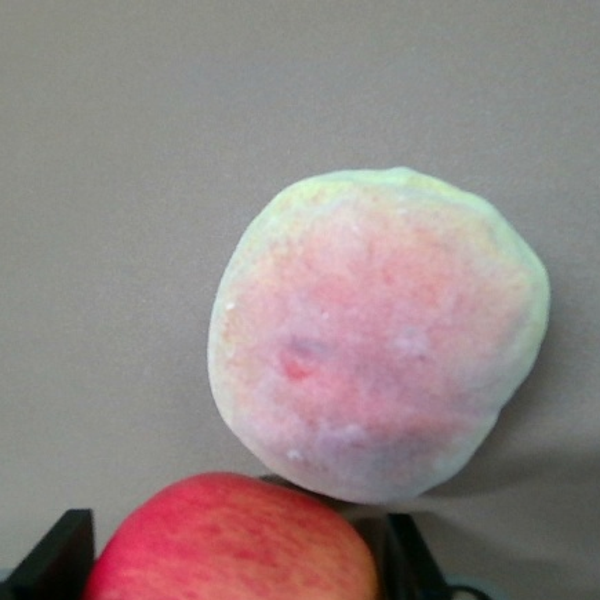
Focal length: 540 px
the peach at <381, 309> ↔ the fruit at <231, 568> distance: 6.5 centimetres
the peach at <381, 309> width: 6.2 centimetres
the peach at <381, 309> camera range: 9.6 centimetres
